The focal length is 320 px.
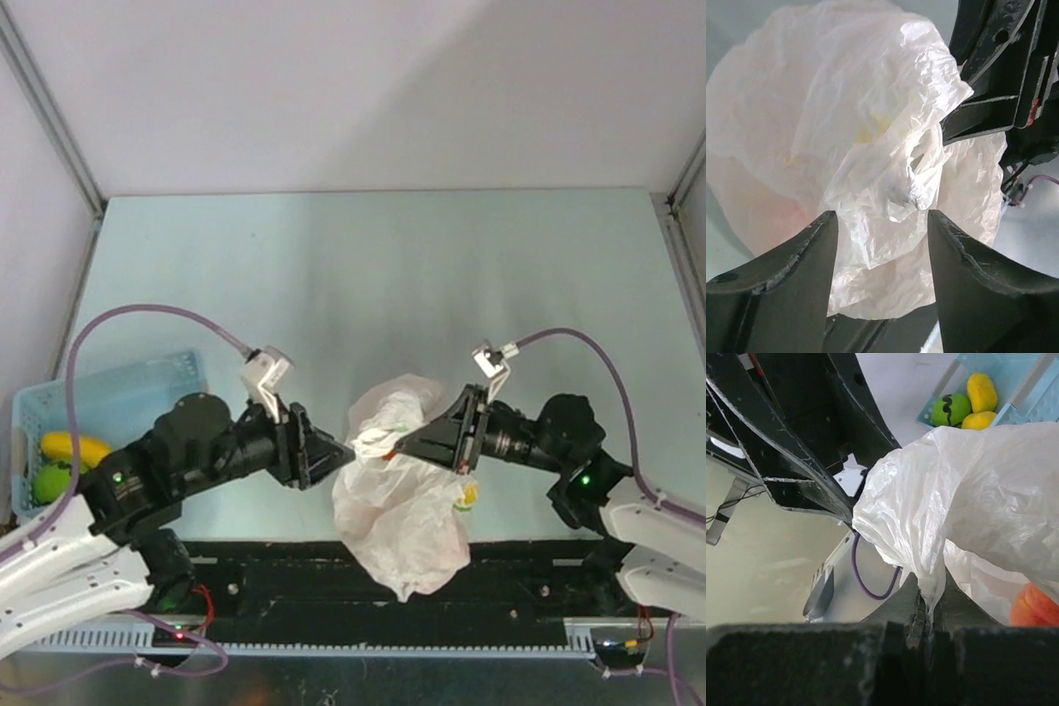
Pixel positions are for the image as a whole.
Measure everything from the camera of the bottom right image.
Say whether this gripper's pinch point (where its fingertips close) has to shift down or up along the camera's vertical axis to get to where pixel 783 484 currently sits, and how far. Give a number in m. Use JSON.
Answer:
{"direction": "up", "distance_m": 0.049}

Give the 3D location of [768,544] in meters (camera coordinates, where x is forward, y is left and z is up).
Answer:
(1.330, 0.440, -0.060)

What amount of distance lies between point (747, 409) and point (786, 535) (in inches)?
46.04

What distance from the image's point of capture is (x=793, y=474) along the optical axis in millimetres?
216

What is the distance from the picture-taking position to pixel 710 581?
1362 mm

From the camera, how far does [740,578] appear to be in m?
1.382

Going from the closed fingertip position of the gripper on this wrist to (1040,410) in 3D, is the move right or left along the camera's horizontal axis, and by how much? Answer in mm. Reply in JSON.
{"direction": "right", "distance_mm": 179}

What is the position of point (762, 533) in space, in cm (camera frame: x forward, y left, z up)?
(130.0, 45.4, -1.3)

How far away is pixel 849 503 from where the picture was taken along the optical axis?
7.43 inches

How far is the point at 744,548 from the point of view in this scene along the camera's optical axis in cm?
132.1

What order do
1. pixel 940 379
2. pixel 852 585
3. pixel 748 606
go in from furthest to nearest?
pixel 748 606 → pixel 852 585 → pixel 940 379

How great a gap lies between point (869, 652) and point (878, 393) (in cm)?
72.4

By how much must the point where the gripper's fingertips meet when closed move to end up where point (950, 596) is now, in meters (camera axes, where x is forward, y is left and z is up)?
(-0.051, 0.002, -0.003)

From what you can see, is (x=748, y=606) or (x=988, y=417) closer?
(x=988, y=417)

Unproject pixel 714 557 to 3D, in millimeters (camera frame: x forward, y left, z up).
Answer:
(1319, 634, -109)

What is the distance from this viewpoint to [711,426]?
336mm

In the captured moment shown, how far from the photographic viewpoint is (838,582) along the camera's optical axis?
836 mm

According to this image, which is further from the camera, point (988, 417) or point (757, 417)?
point (988, 417)

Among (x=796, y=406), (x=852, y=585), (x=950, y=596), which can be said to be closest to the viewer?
(x=950, y=596)

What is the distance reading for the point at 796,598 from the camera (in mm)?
1462

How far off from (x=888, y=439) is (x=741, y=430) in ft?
0.297

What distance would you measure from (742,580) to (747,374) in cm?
132.1

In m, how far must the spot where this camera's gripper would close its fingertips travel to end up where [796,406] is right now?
0.153

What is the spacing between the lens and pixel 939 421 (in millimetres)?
572

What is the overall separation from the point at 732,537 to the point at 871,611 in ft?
2.870

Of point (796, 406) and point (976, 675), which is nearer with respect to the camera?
point (976, 675)

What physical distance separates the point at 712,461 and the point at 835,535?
0.559 metres
